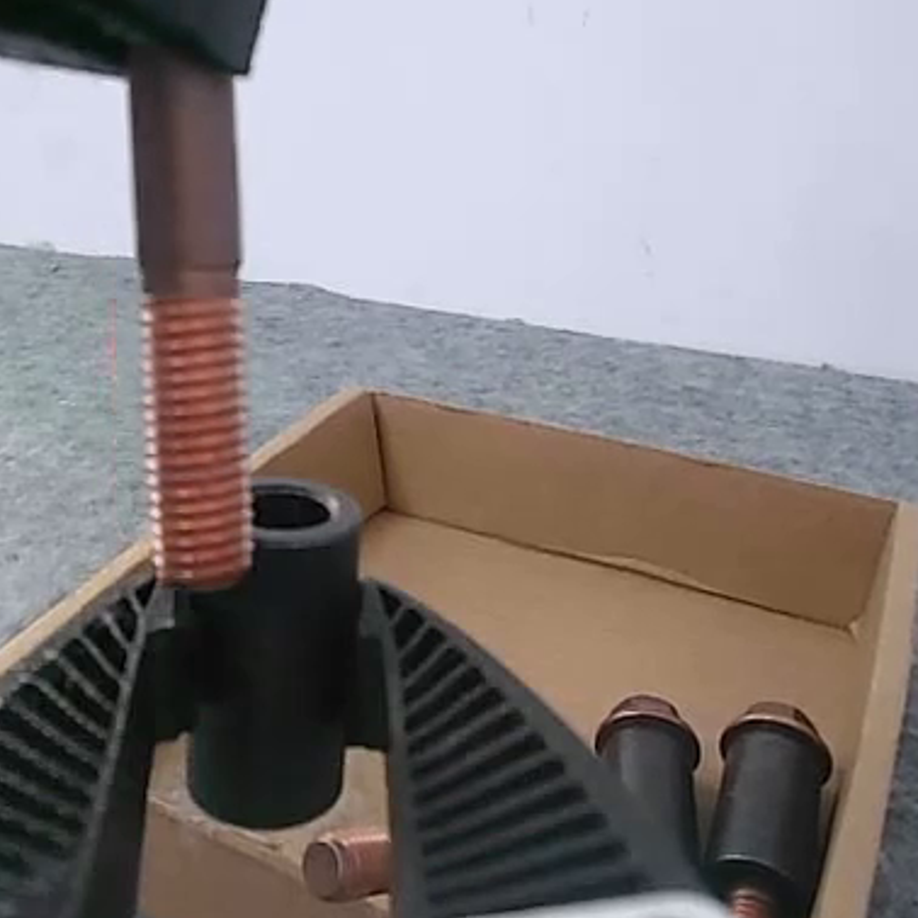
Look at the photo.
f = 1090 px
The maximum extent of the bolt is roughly 1.8 inches.
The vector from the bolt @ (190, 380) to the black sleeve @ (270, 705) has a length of 1.4 inches.
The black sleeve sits 4.3 inches from the camera.
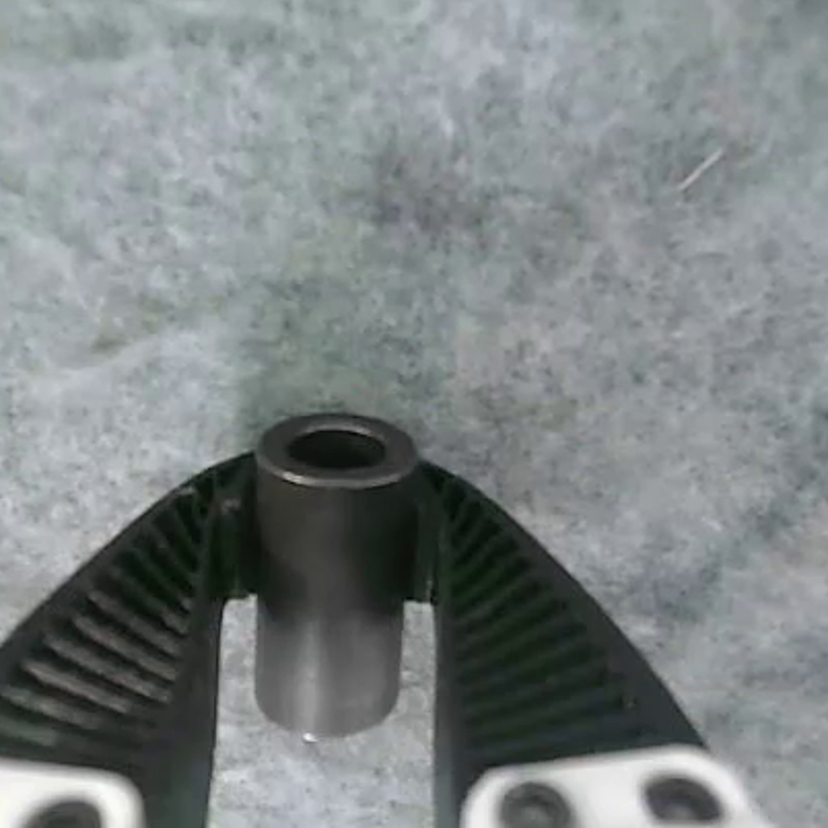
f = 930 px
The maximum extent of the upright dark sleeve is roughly 1.5 inches.
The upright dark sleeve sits 4.2 inches from the camera.
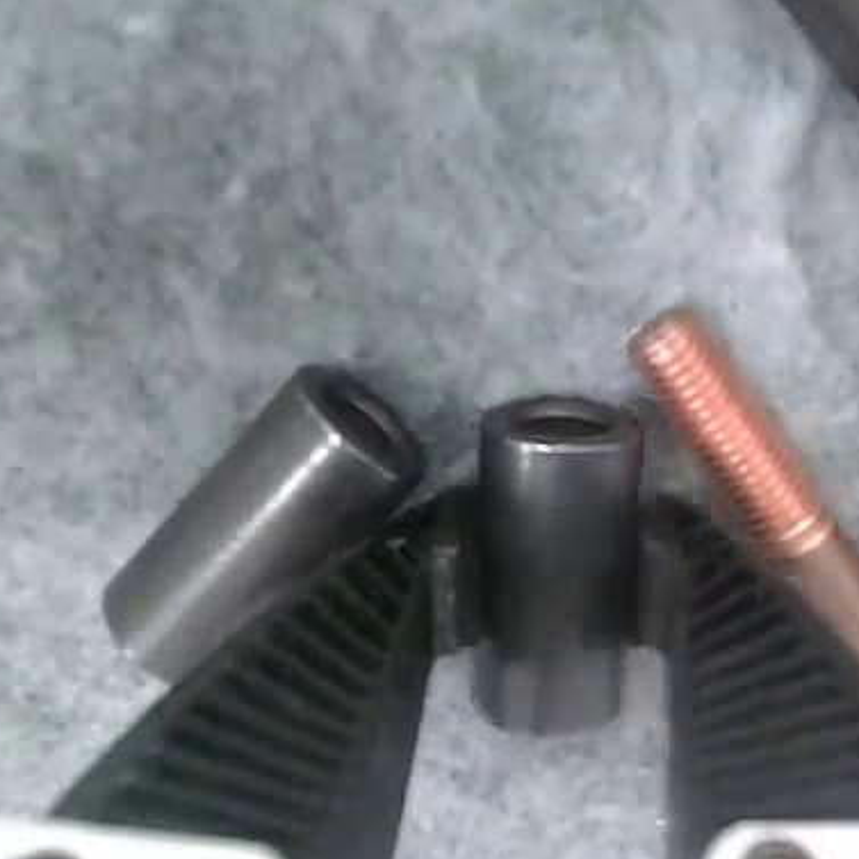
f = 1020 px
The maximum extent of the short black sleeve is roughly 1.5 inches.
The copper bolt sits 4.8 inches from the camera.
